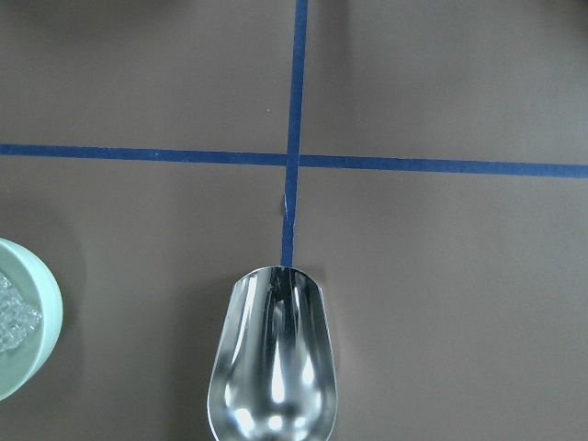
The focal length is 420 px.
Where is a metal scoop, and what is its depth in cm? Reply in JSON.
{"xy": [272, 390], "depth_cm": 32.8}
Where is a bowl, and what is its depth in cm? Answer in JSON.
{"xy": [23, 268], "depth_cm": 36.8}
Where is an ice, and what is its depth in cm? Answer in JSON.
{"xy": [19, 317], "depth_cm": 37.4}
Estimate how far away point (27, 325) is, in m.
0.37
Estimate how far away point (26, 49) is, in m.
0.38
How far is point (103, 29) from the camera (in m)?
0.38
